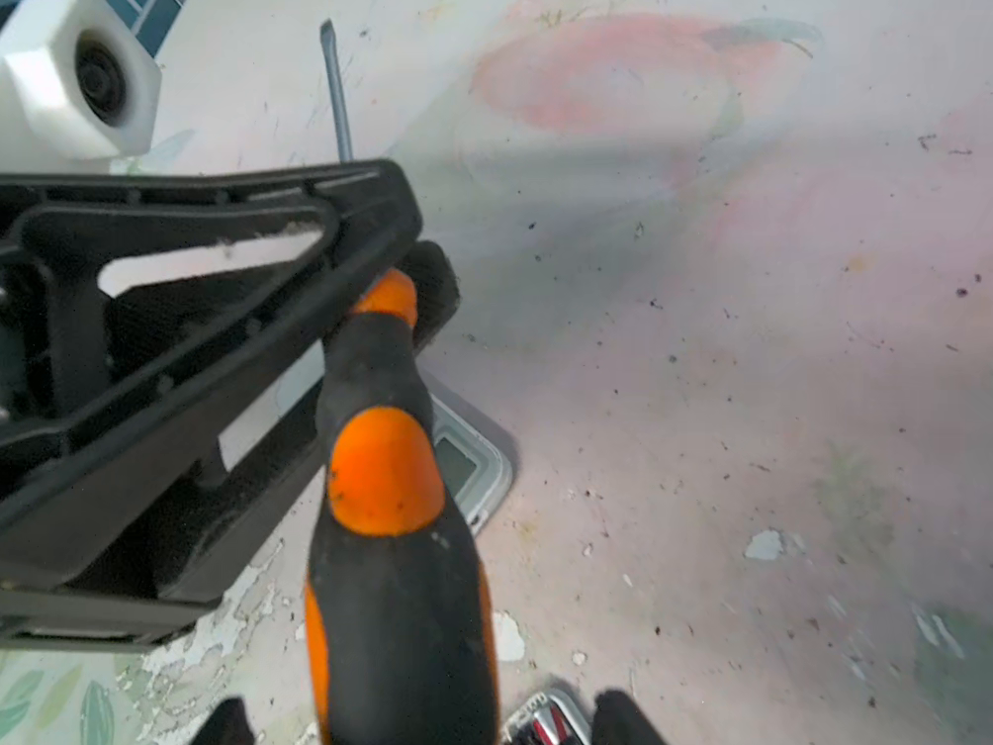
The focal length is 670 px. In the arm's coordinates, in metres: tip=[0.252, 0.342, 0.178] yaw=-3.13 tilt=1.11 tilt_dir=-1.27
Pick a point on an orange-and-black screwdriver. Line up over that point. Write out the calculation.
Orange-and-black screwdriver: at (392, 547)
Where the gripper would land: (405, 730)
Gap right in the image ≈ 0.007 m
Gap up in the image ≈ 0.019 m
Image right, in the arm's axes = (cos(yaw), sin(yaw)) = (cos(-3.13), sin(-3.13)) = (-1.000, -0.012)
Image up, in the arm's axes = (-sin(yaw), cos(yaw)) = (0.012, -1.000)
Move = gap right × image right + gap up × image up = 0.007 × (-1.000, -0.012) + 0.019 × (0.012, -1.000) = (-0.007, -0.019) m
Target = tip + move = (0.252, 0.342) + (-0.007, -0.019) = (0.245, 0.323) m
Distance to move = √((-0.007)² + (-0.019)²) = 0.02025 m
Lined up already (within 0.02 m)? 0.02025 ≥ 0.02, so no
